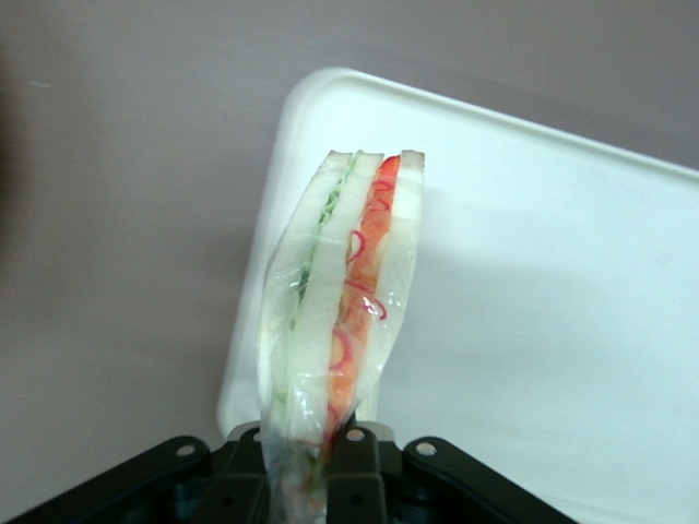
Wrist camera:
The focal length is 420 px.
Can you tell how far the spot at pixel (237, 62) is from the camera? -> 254 mm
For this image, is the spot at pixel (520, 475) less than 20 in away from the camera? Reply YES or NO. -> YES
